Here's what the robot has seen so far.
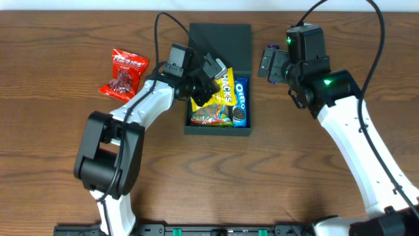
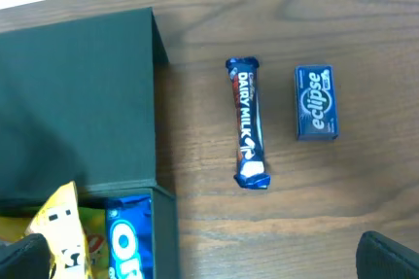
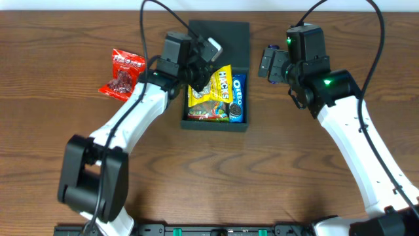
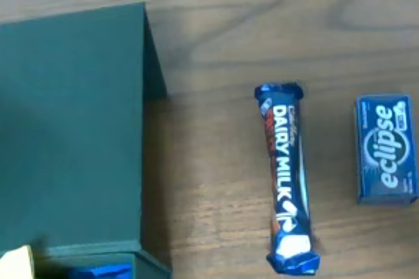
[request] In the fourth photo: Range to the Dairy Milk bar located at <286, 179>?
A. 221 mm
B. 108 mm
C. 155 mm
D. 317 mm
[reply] D.
